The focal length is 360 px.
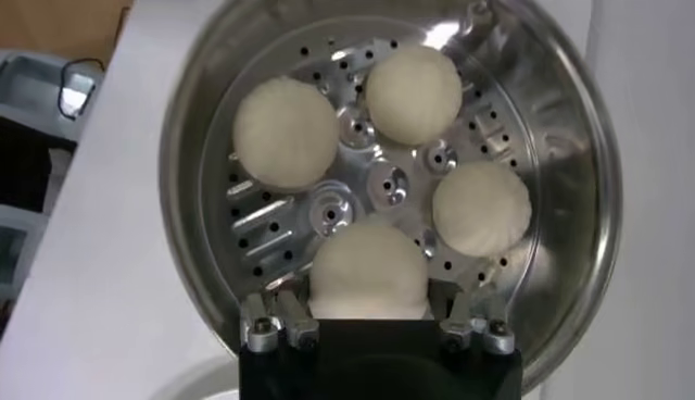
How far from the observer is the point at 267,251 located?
0.255 meters

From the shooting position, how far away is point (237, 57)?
0.233 meters

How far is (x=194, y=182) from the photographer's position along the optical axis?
0.219 m

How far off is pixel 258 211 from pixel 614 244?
0.242m

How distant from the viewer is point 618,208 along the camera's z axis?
0.237 metres

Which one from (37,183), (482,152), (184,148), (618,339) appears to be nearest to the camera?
(184,148)

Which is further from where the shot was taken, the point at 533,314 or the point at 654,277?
the point at 654,277

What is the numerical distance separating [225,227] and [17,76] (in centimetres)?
98.5

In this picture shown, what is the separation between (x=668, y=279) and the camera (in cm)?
50.1

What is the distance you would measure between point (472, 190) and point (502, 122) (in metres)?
0.075

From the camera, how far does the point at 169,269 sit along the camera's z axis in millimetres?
378

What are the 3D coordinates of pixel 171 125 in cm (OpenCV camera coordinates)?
(-9.7, -4.1, 19.0)

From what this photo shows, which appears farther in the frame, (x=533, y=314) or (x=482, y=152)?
(x=482, y=152)

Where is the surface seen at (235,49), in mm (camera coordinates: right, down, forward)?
(-74, -96, 225)

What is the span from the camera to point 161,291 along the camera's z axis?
14.72 inches

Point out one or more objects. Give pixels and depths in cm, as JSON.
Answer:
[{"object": "shiny perforated basket", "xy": [565, 130], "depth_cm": 25.7}]

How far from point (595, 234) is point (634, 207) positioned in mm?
357

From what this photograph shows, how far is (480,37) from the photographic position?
0.901 feet
